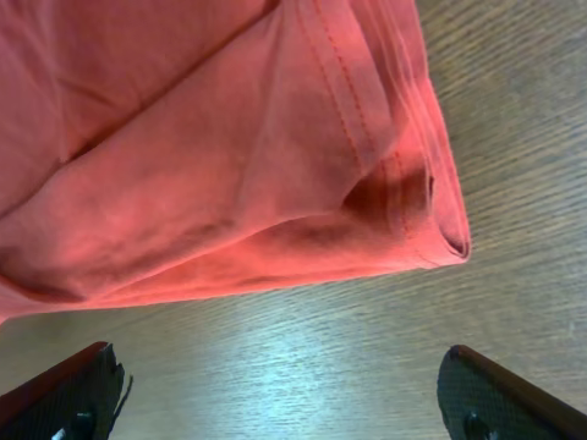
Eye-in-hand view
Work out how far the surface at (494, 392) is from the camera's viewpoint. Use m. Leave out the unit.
0.074

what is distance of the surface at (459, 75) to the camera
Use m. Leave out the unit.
0.120

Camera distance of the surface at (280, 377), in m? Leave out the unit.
0.208

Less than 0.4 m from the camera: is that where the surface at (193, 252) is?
yes

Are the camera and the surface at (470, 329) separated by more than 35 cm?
no

